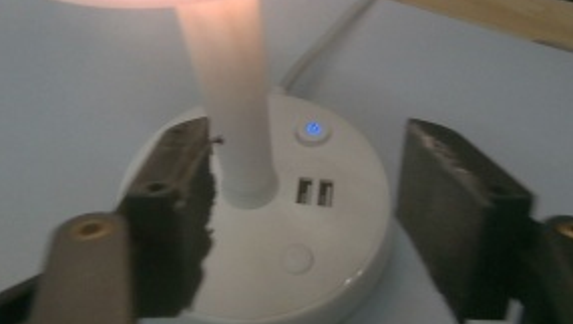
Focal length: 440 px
I'd like to know the distance between the point at (372, 256) and the point at (187, 65). (in mm) Reply in plain English.
The Euclidean distance from the point at (372, 256) to the point at (187, 65) measures 181 mm.

Please determine whether the point at (161, 23) is closer to the camera than the stem located at (232, 101). True or false?
False.

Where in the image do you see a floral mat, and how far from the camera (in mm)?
I don't see any floral mat in this image.

Less than 270 mm from the camera: is that where the blue-lit button is? True or false?
True.

